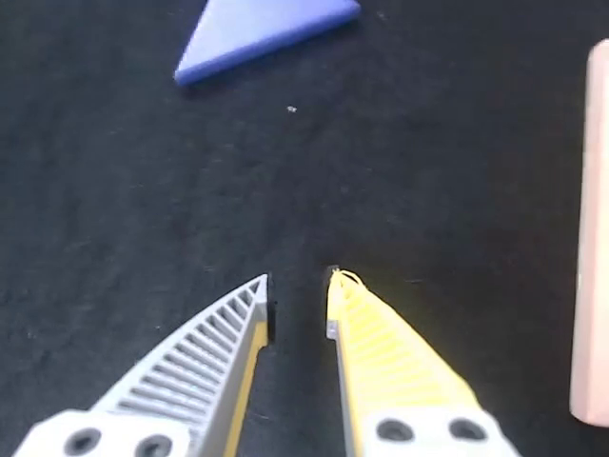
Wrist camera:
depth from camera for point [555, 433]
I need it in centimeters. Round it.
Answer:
Point [555, 433] sits about 14 cm away.
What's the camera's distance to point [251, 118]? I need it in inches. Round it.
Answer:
Approximately 6 in.
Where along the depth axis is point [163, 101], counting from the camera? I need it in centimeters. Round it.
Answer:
Estimated at 15 cm.
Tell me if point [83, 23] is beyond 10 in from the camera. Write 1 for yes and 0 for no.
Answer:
0
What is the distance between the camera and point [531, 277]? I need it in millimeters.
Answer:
Point [531, 277] sits about 141 mm away.
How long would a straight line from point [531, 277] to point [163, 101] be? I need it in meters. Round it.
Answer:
roughly 0.14 m
